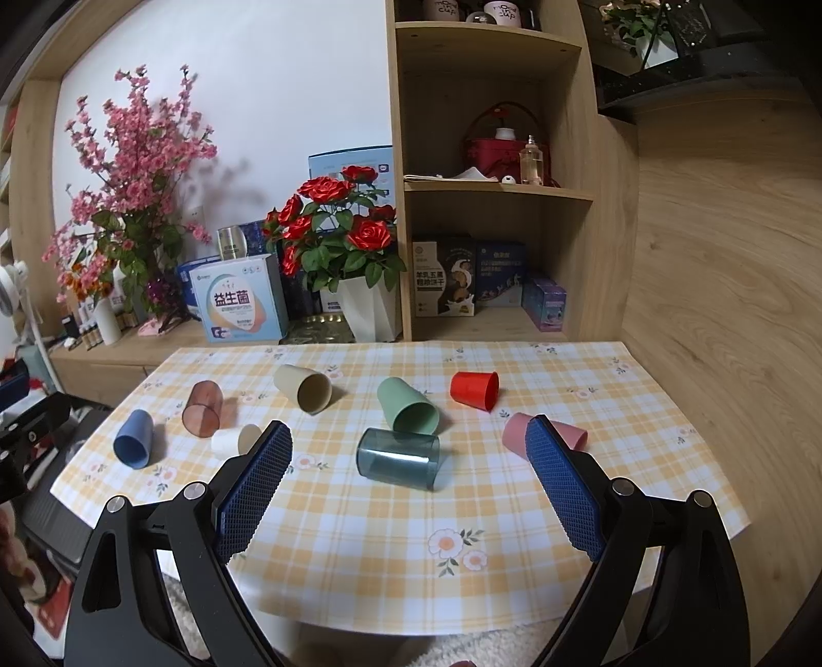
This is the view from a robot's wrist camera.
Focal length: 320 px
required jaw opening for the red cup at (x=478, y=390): 2.2 in
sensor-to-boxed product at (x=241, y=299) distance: 31.1 in
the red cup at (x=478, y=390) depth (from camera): 18.8 in
